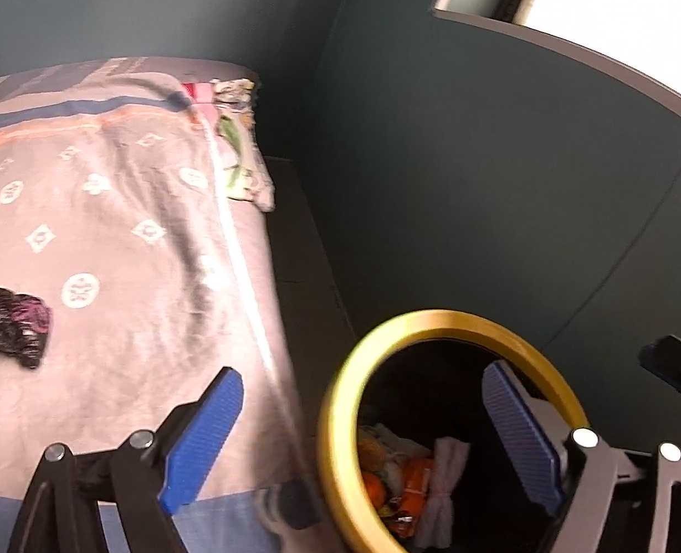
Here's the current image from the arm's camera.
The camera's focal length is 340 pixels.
I'd like the distance from the camera to the surface at x=516, y=489. Report lengths in centimetres. Round it. Leave out the unit.

29

From where this photo was taken, how far away is the surface at x=108, y=294, in centimetres? Round it. Leave out the unit.

29

Now find how far the surface at x=528, y=20 is from the surface at x=459, y=336. Report lengths in centimetres. Round it. Leave out the unit.

80

Can you measure the surface at x=457, y=380 to the surface at x=108, y=294, in centimetres? Round it. Leave out the unit.

38

How far does the surface at x=528, y=20 lie from the point of view of this shot, in centimetres? Round it. Leave out the unit.

56

What is the true 3D distance from the surface at x=516, y=489 to the surface at x=189, y=418, in centimetres? Round it. Leave out the unit.

37

Which is further off, the surface at x=146, y=243 or the surface at x=189, y=418?

surface at x=146, y=243

How far away from the viewer does the surface at x=457, y=380 sit, in centimetres? Round it. Leave out the unit.

34

